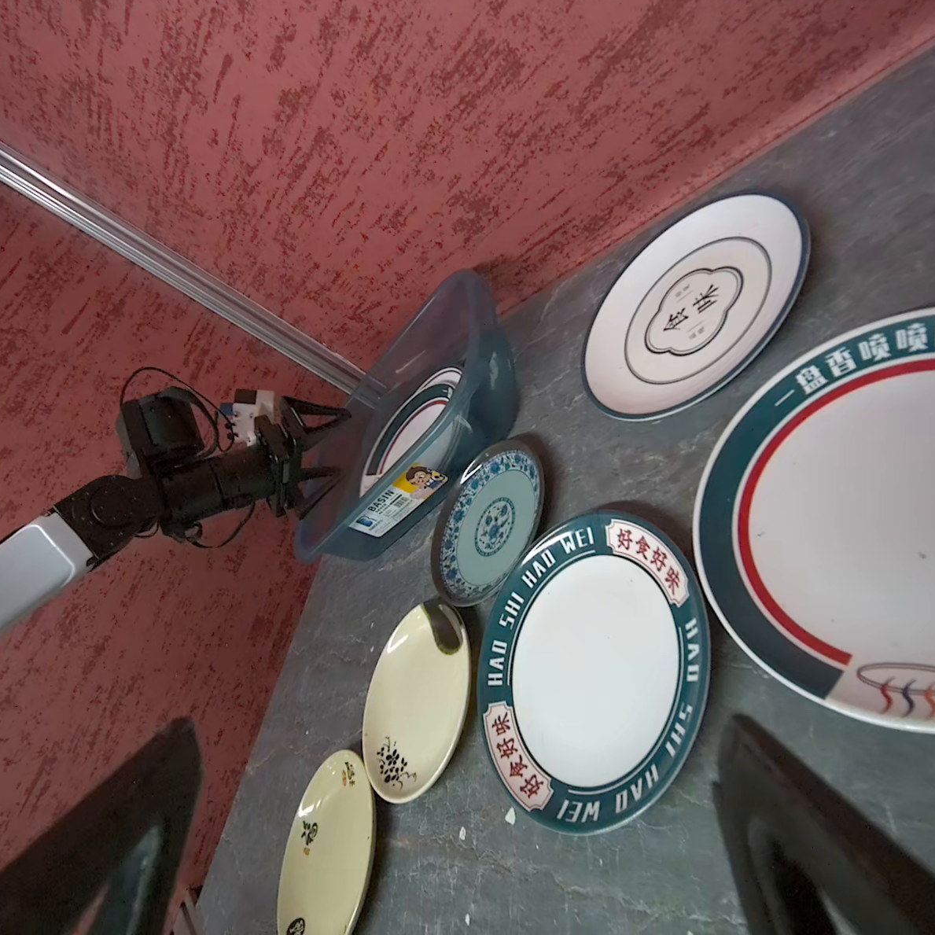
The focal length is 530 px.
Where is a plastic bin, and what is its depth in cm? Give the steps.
Location: (367, 510)
Edges: (307, 561), (500, 327)
Span in the image = sqrt((500 - 307)^2 + (561 - 327)^2) = 303 px
True span: about 32.9 cm
Depth = focal length * true span / span in the image = 530 * 32.9 / 303 = 57.5 cm
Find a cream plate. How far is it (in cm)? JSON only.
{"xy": [330, 844], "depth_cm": 47.9}
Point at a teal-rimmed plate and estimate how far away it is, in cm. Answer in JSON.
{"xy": [593, 684], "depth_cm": 33.0}
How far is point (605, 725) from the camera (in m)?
0.311
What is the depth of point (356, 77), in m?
0.491
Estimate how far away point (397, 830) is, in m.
0.421
